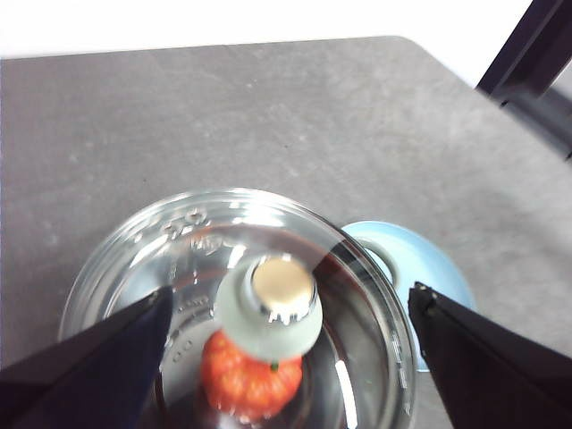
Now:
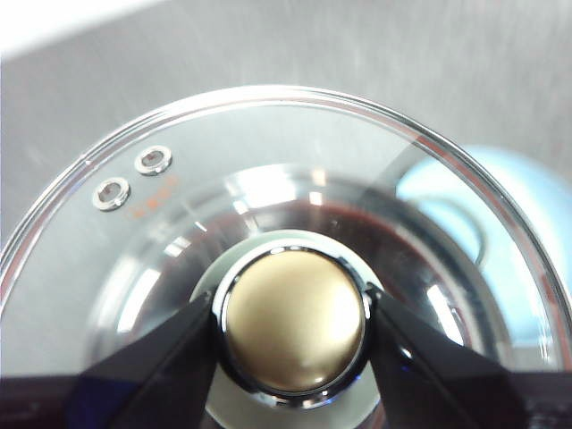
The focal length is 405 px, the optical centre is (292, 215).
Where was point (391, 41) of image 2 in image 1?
[328, 131]
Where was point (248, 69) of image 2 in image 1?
[209, 125]
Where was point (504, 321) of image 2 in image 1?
hidden
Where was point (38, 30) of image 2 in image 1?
[14, 45]
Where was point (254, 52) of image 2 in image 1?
[215, 112]
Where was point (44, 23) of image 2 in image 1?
[22, 40]
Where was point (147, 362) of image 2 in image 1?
on the gripper
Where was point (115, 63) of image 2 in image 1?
[84, 91]
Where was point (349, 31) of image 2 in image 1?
[296, 115]
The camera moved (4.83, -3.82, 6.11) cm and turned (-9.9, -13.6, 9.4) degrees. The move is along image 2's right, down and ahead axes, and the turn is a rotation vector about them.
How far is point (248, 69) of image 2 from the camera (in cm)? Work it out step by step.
Same point in image 1: (209, 125)
Lens distortion: small
With the camera's turn undone = (209, 125) rotated by (9.9, 13.6, -9.4) degrees = (285, 59)
Disparity in x = 285 - 248 = 37 px
Pixels from centre = 285 - 292 = -7 px
Depth = (focal length × move right - pixels from centre × move ahead) / disparity = (405 × 4.83 - (-7) × 6.11) / 37 = (1956.15 - (-42.77)) / 37 = 1998.92 / 37 = 54.0 cm
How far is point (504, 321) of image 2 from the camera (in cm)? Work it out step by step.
Same point in image 1: hidden, so can't triangulate
Depth by eye ≈ 15.3 cm
